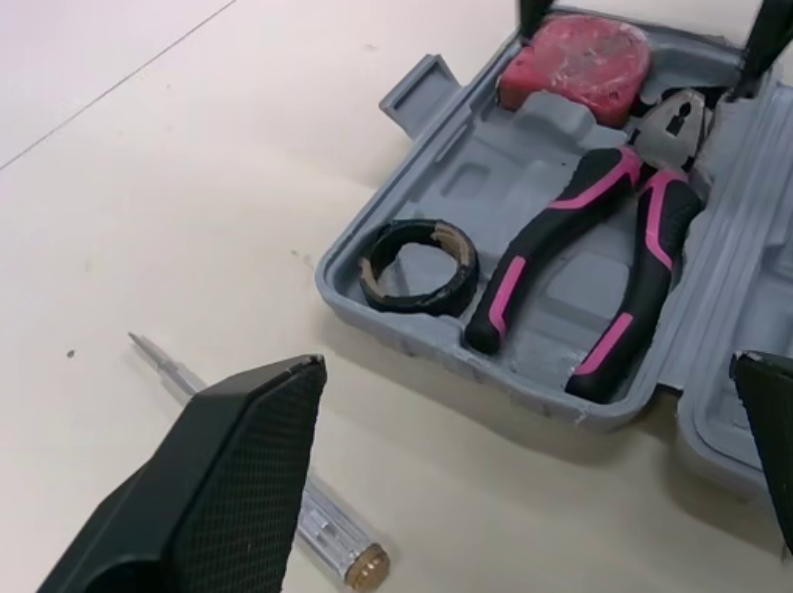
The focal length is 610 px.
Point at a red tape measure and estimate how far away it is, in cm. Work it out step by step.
Position in the image: (597, 61)
Edges: (517, 56), (646, 78)
Apparent size = √((646 − 517)² + (78 − 56)²) = 131 px
True size ≈ 6.0 cm
Distance from the camera = focal length × true size ÷ apparent size = 610 × 6.0 ÷ 131 = 27.9 cm
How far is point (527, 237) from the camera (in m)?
0.217
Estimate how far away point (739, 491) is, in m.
0.166
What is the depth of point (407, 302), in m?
0.209
